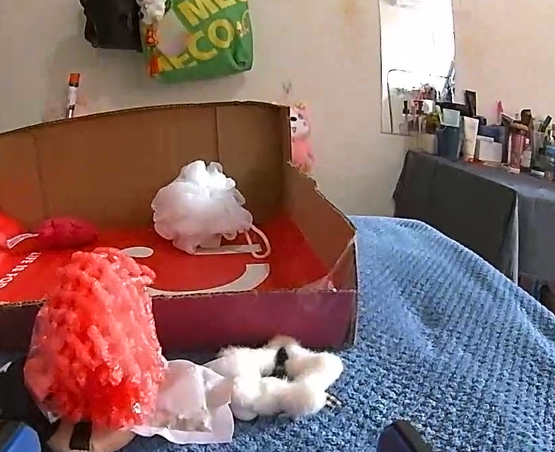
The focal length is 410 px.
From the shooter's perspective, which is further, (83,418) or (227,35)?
(227,35)

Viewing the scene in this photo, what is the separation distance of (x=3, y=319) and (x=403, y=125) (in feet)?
4.645

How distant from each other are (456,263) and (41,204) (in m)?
0.453

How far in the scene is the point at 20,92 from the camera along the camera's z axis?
1.235 m

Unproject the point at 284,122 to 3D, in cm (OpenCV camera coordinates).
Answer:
(1.0, -10.9, 42.3)

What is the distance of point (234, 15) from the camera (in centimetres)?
112.5

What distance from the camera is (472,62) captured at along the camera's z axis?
1.347 m

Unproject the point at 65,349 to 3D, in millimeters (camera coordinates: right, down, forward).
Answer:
(-77, 44, 130)

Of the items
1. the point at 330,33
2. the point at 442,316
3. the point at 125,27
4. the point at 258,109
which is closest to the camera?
the point at 442,316

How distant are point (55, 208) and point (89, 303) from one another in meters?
0.345

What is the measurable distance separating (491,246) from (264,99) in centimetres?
84.4

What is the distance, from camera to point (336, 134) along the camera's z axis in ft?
4.559

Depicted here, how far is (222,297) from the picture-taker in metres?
0.200

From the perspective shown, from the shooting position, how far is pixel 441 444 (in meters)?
0.154

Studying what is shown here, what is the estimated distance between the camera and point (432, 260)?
0.379 meters

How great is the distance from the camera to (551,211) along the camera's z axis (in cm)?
78.4

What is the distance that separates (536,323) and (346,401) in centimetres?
19.9

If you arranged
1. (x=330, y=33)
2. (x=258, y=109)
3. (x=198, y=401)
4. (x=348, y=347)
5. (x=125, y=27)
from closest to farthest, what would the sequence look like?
1. (x=198, y=401)
2. (x=348, y=347)
3. (x=258, y=109)
4. (x=125, y=27)
5. (x=330, y=33)

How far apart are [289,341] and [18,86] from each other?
1.494 metres

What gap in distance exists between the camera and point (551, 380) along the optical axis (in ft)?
0.641

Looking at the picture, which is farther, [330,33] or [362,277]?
[330,33]

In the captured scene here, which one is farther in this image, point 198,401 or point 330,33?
point 330,33

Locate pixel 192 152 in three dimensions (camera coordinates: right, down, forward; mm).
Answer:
(-89, -82, 436)
